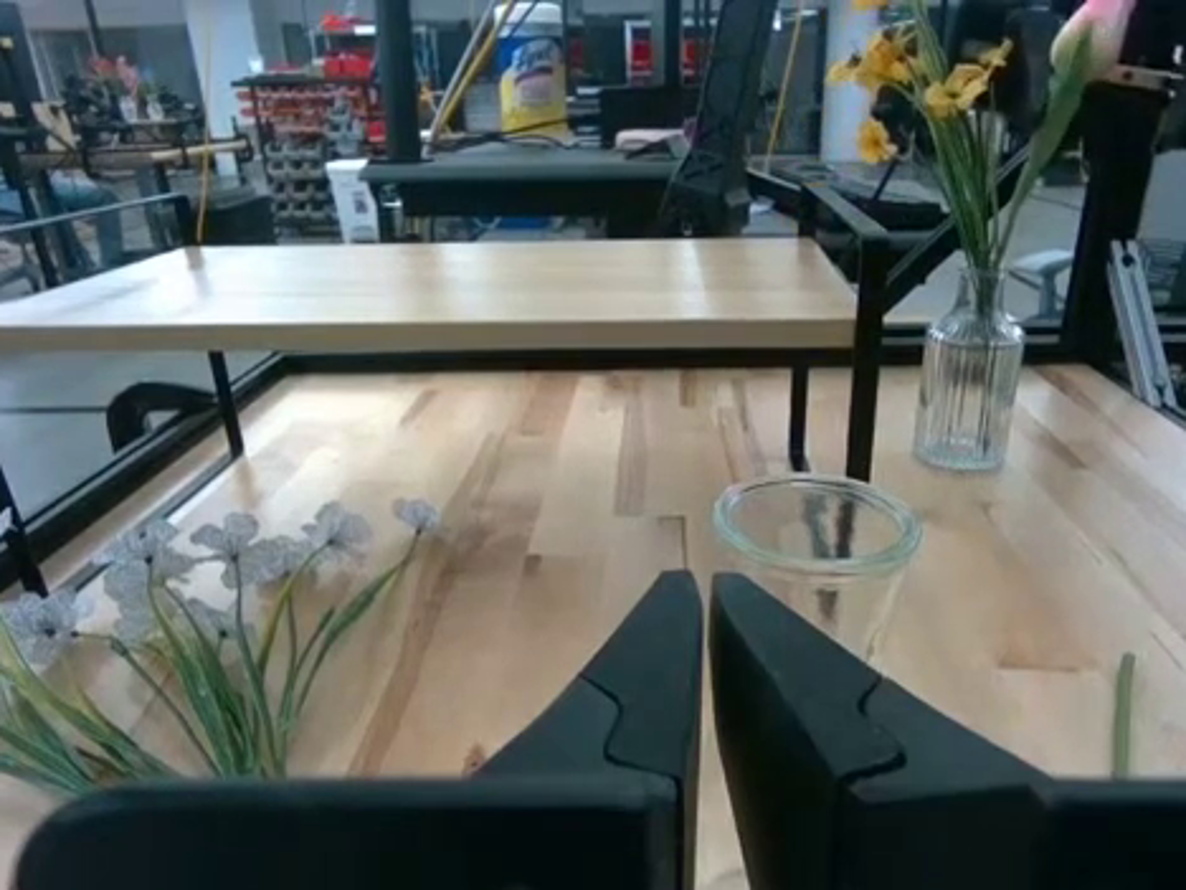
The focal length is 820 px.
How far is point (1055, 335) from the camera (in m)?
0.744
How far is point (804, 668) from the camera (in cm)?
7.6
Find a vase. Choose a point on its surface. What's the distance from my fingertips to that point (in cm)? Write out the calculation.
Where the fingertips would meet: pixel (706, 608), depth ≈ 11.0 cm
Vase: pixel (974, 338), depth ≈ 51.7 cm
Ahead = object depth - fingertip depth = 51.7 - 11.0 = 40.7 cm
Right of the fingertips ≈ 20.7 cm
Down from the fingertips ≈ -9.9 cm
Total distance = √(ahead² + right² + down²) = √(40.7² + 20.7² + (-9.9)²) = 46.7 cm
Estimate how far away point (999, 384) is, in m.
0.520
